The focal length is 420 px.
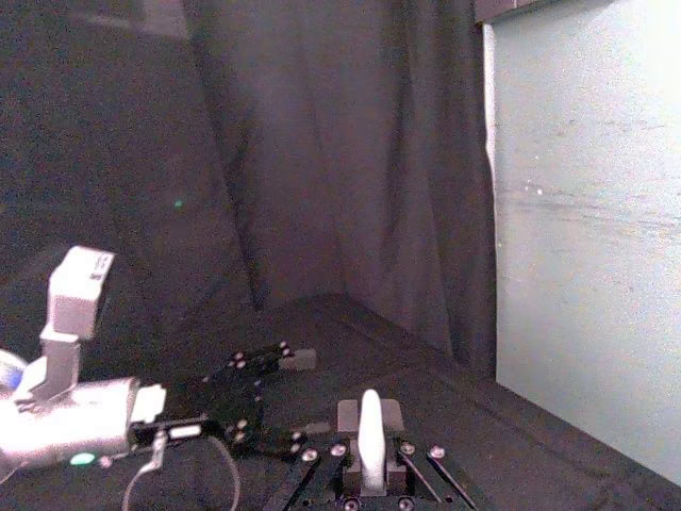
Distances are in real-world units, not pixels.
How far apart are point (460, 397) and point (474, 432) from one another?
59mm

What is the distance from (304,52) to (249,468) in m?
0.640

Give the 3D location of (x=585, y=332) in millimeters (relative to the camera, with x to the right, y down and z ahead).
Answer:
(431, 134, 728)

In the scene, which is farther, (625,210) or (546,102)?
(546,102)

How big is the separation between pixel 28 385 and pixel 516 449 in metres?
0.421

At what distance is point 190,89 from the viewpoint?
674mm

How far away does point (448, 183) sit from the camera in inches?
32.18

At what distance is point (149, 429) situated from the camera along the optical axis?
0.319m

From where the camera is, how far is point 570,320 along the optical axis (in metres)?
0.748

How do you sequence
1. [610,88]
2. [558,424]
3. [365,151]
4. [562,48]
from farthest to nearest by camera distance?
1. [365,151]
2. [562,48]
3. [610,88]
4. [558,424]

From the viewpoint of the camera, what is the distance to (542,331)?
2.651ft

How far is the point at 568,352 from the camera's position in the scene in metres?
0.767

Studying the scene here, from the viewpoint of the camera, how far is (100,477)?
1.456 ft

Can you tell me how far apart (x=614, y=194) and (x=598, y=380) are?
32.8cm

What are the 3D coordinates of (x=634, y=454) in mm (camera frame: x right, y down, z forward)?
(497, 334, 700)

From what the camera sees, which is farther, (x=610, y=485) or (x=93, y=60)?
(x=93, y=60)

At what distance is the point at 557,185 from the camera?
2.335 ft

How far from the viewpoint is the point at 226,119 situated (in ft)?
2.322

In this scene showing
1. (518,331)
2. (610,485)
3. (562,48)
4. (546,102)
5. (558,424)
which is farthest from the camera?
(518,331)

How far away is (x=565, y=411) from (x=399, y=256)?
43.8cm

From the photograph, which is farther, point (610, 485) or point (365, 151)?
point (365, 151)

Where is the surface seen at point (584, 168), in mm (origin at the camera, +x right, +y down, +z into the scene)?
(391, -139, 664)

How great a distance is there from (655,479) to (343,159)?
63.2 centimetres
